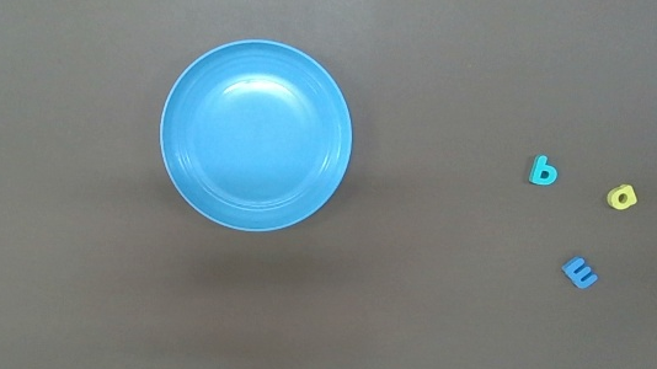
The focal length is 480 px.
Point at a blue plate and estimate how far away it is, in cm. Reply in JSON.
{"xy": [256, 127], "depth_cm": 50.7}
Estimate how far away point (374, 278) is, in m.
0.56
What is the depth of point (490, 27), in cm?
48.1
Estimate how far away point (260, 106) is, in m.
0.50
